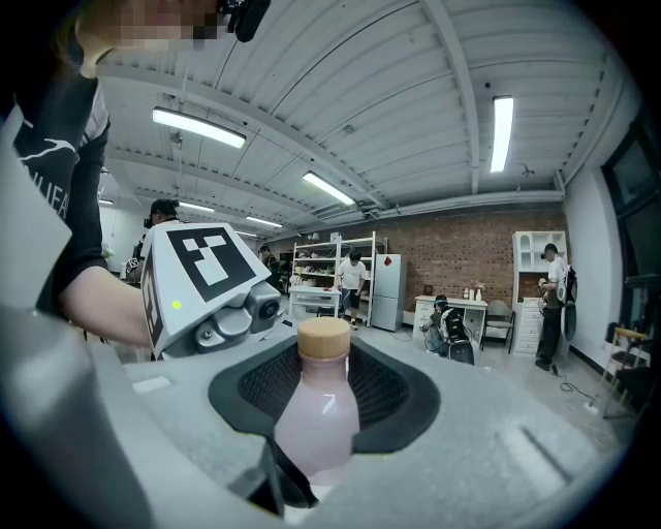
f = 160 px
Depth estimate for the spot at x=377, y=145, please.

184.3 centimeters.

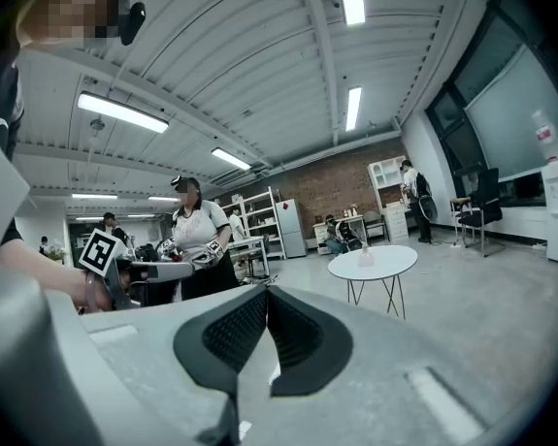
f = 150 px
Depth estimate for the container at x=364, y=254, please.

69.8 centimeters.

